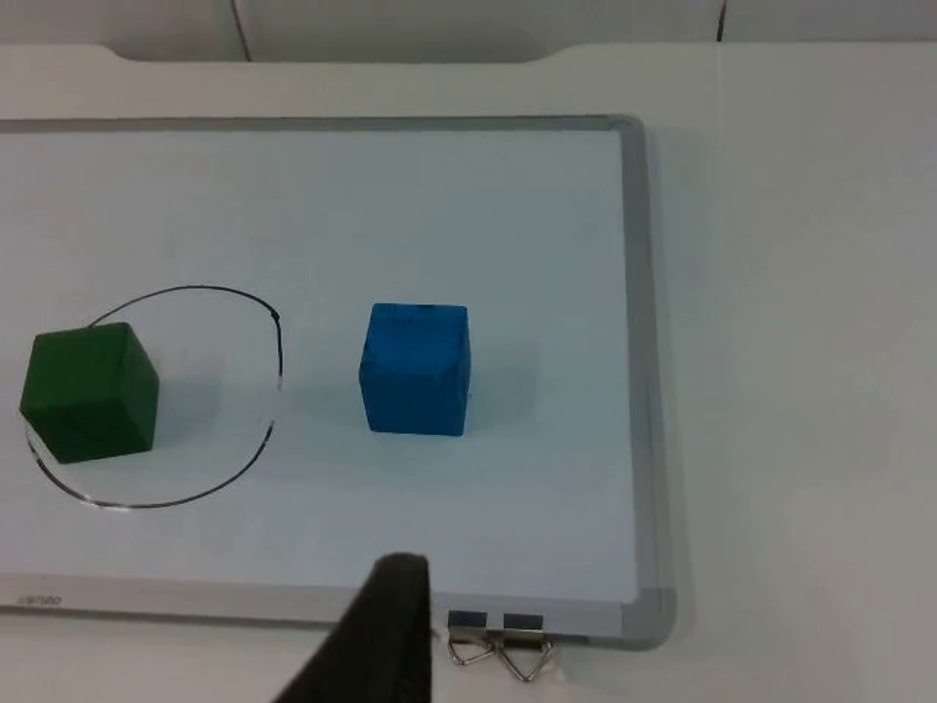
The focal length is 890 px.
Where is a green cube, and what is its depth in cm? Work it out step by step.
Location: (90, 399)
Opposite edges: (80, 329), (98, 457)
Size in pixels = √((98 - 80)² + (457 - 329)²) = 129 px
Actual size ≈ 6.7 cm
Depth = focal length × actual size / size in pixels = 890 × 6.7 / 129 = 46.2 cm
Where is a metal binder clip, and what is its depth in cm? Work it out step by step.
Location: (466, 626)
Opposite edges: (448, 638), (489, 638)
Size in pixels = 489 - 448 = 41 px
Actual size ≈ 1.8 cm
Depth = focal length × actual size / size in pixels = 890 × 1.8 / 41 = 39.1 cm
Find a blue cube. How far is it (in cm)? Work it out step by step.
Location: (415, 372)
Opposite edges: (411, 432), (418, 305)
Size in pixels = √((418 - 411)² + (432 - 305)²) = 127 px
Actual size ≈ 6.7 cm
Depth = focal length × actual size / size in pixels = 890 × 6.7 / 127 = 47.0 cm
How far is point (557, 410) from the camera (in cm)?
47.9
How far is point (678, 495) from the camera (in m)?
0.444
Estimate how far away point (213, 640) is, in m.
0.412
